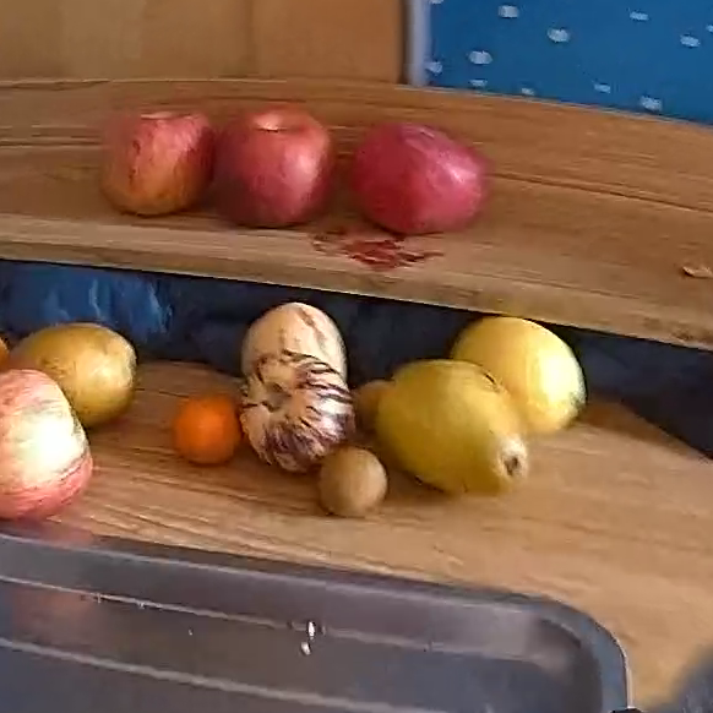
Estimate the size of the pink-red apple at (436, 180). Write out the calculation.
Actual span ≈ 6.9 cm
Edge pixels: (351, 175), (487, 184)
Span in pixels = √((487 − 351)² + (184 − 175)²) = 136 px
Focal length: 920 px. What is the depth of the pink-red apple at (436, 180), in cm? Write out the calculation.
Distance from the camera = focal length × actual span ÷ span in pixels = 920 × 6.9 ÷ 136 = 46.7 cm
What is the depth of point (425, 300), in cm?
41.9
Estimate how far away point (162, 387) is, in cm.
47.7
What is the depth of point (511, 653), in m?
0.299
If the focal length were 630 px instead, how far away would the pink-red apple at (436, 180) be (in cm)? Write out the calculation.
Distance from the camera = focal length × actual span ÷ span in pixels = 630 × 6.9 ÷ 136 = 32.0 cm
